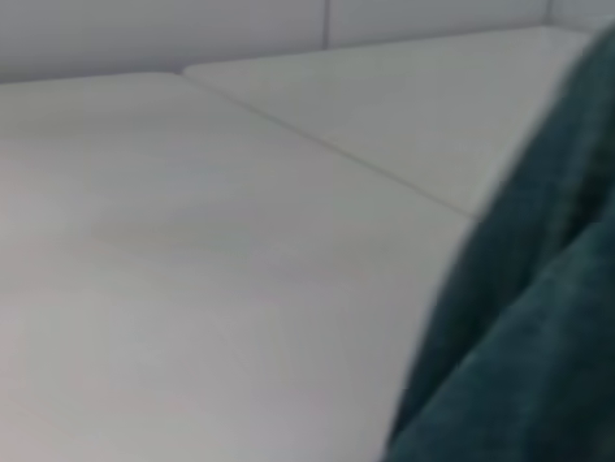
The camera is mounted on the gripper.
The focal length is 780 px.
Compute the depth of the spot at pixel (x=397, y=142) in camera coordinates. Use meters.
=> About 0.599 m
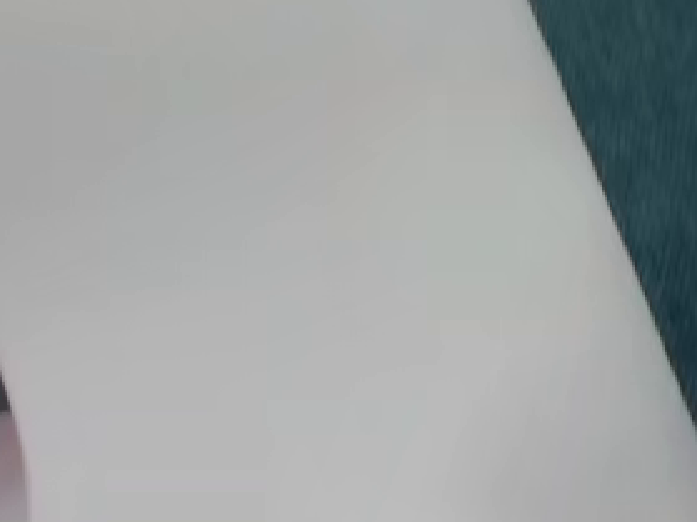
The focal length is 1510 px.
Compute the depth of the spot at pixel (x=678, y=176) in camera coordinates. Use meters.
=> About 0.198 m
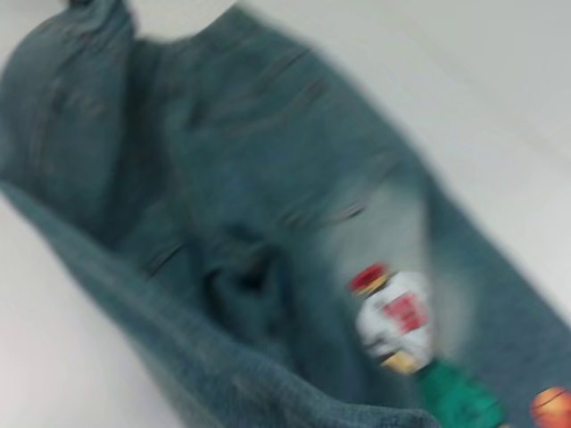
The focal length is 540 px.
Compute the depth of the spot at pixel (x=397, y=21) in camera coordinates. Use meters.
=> About 0.589 m
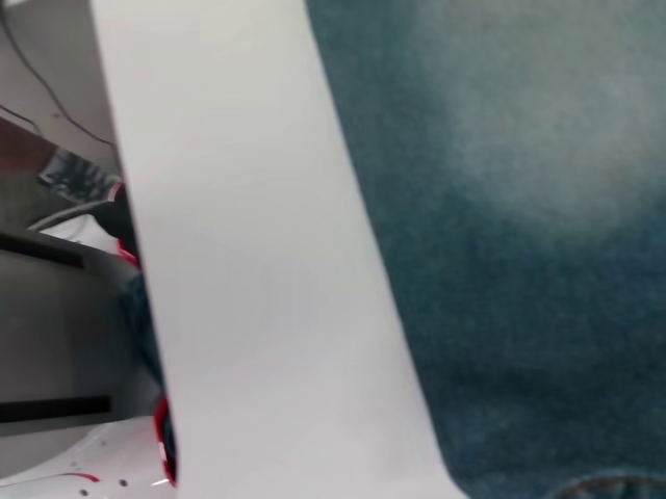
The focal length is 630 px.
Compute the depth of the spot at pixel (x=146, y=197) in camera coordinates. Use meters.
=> About 0.257 m
